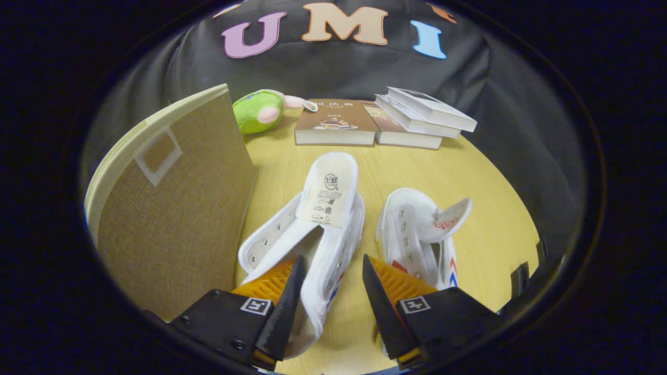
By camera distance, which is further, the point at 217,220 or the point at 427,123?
the point at 427,123

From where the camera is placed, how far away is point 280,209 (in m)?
0.217

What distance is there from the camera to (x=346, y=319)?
12.7cm

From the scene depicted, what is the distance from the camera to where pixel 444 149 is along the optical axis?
353 mm

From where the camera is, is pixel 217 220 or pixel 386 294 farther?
pixel 217 220

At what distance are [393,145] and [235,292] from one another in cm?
37.2

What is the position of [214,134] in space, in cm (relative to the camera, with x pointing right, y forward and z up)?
(-12.2, 12.9, 6.9)

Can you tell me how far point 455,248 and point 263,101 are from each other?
45.7 centimetres

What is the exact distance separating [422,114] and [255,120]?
14.10 inches

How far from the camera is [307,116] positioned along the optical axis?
352mm

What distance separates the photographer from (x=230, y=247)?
15.2 centimetres

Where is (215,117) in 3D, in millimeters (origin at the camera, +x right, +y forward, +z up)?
(-123, 123, 89)

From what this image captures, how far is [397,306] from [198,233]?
0.503 ft

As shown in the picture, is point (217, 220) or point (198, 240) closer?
point (198, 240)

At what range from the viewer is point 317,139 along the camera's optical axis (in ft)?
1.036

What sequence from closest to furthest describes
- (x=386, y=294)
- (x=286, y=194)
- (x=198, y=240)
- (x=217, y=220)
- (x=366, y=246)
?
(x=386, y=294), (x=198, y=240), (x=217, y=220), (x=366, y=246), (x=286, y=194)

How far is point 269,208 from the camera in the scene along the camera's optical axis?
0.217m

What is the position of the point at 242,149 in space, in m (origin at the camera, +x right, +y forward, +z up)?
(-0.128, 0.199, 0.070)

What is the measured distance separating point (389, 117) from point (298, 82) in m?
0.425

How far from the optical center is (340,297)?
0.145m

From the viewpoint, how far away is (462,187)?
26.5cm

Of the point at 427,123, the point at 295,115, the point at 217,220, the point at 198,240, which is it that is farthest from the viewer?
the point at 295,115

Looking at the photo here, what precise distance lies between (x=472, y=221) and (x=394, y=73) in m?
0.666
